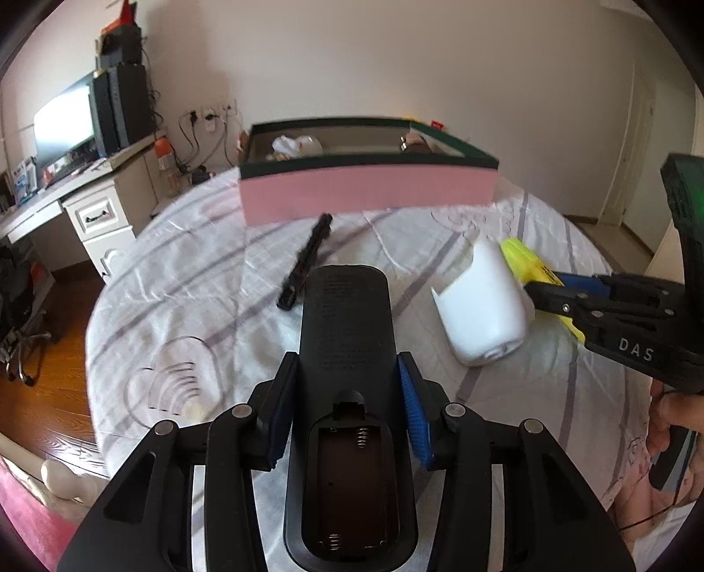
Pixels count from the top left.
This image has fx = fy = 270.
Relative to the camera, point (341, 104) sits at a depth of 43 inches.
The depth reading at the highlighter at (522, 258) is 6 inches.
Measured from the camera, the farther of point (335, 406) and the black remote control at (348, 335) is the black remote control at (348, 335).
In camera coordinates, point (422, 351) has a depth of 6 inches.
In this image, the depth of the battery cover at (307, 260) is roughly 7 inches.
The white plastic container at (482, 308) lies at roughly 5 inches from the camera.
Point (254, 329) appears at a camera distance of 6 inches.
